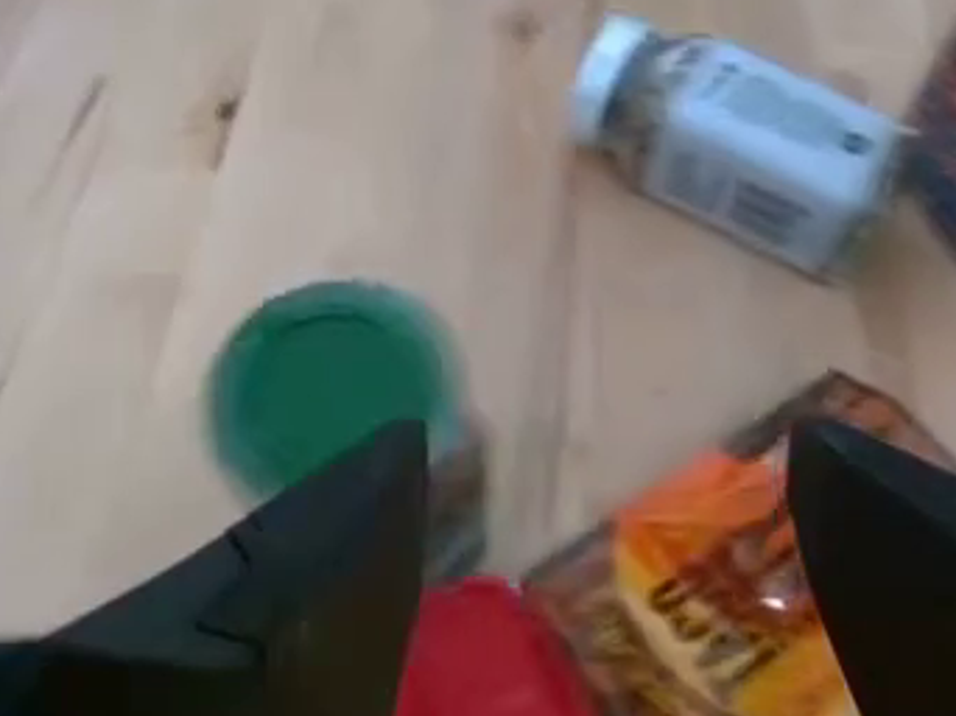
**If the photo is trimmed a little at a time from the bottom, which of the orange-red packet at pixel [672, 594] or the green-lidded jar gets cut off first?**
the orange-red packet

**If this shot were printed on clear film and looked at from the front, would the green-lidded jar appear on the right or left of the orange-red packet at pixel [672, 594]?**
left

**If your eyes travel down the frame, which of the orange-red packet at pixel [672, 594] or the green-lidded jar is the final one they meet?**
the orange-red packet

**In a depth visualization where nearer surfaces are drawn brighter, which would appear darker, the green-lidded jar or the orange-red packet at pixel [672, 594]?**
the orange-red packet

**Suppose the picture is mirrored left-to-right. Is the orange-red packet at pixel [672, 594] then to the left or right of the green-lidded jar?**
left

**If a radar at the camera scanned the scene, which of the green-lidded jar or the orange-red packet at pixel [672, 594] would give the longer echo delay?**
the orange-red packet

